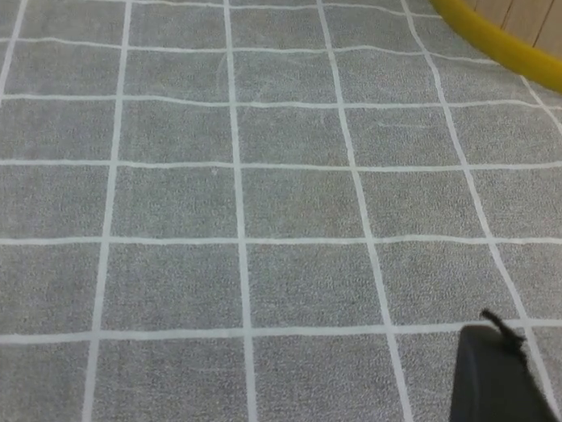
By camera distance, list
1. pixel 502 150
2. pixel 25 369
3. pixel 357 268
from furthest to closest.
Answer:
pixel 502 150
pixel 357 268
pixel 25 369

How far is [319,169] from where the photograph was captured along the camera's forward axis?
292 millimetres

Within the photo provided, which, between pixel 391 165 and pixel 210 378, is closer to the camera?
pixel 210 378

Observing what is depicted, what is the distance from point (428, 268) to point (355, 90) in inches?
4.03

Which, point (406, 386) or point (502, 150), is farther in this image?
point (502, 150)

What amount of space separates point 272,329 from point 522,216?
4.51 inches

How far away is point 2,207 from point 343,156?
0.435 ft

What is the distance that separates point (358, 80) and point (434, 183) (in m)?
0.070

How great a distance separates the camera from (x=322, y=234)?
269mm

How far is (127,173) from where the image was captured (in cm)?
27.9

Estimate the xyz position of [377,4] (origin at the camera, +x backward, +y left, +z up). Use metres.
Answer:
(-0.383, -0.051, 0.109)

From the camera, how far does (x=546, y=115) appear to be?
0.333m

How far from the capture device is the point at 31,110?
29.6 cm

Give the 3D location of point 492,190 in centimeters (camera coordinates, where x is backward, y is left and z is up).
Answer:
(-29.5, -8.6, 0.9)

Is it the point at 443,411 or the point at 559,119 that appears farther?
the point at 559,119

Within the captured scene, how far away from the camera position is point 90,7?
0.351 m

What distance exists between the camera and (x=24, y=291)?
23.8 cm

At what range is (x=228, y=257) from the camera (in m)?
0.256

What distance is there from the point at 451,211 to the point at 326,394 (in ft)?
0.319

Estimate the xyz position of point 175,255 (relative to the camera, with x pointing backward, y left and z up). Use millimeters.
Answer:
(-254, 37, -15)

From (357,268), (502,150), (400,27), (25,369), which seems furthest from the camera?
(400,27)

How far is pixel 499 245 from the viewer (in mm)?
275

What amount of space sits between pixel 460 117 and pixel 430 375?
0.136 m
